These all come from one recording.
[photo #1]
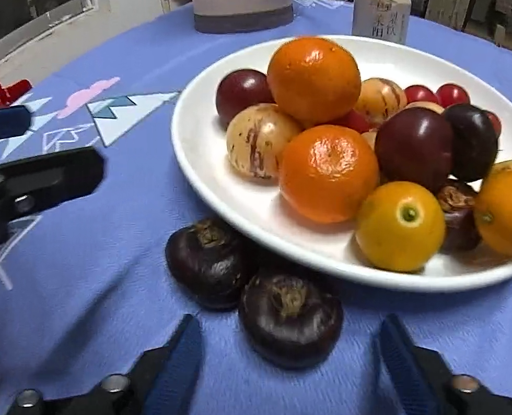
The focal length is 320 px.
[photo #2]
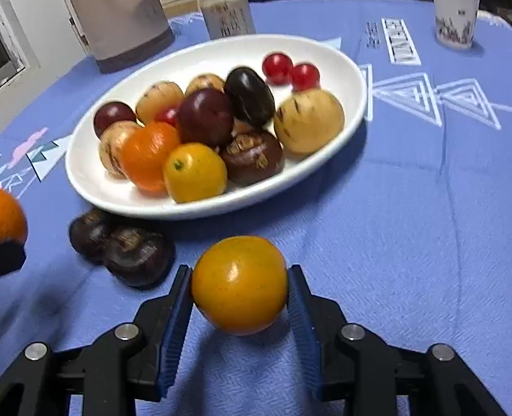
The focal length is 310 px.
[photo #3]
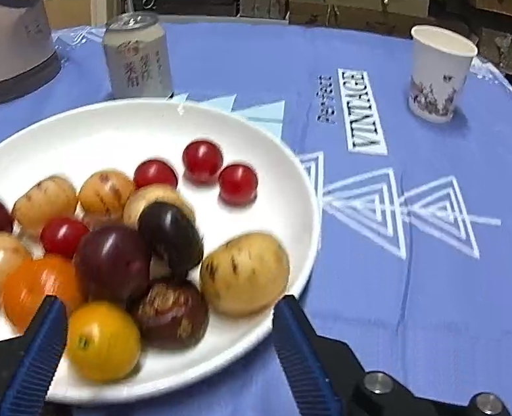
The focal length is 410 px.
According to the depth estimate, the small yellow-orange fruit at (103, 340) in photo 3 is 15.4 cm from the camera.
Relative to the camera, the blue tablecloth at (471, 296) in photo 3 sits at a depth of 23.3 cm.
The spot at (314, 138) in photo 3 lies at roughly 35.7 cm from the camera.
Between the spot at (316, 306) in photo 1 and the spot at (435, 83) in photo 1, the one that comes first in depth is the spot at (316, 306) in photo 1.
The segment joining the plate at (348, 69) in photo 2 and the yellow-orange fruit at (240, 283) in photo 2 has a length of 20.6 cm.
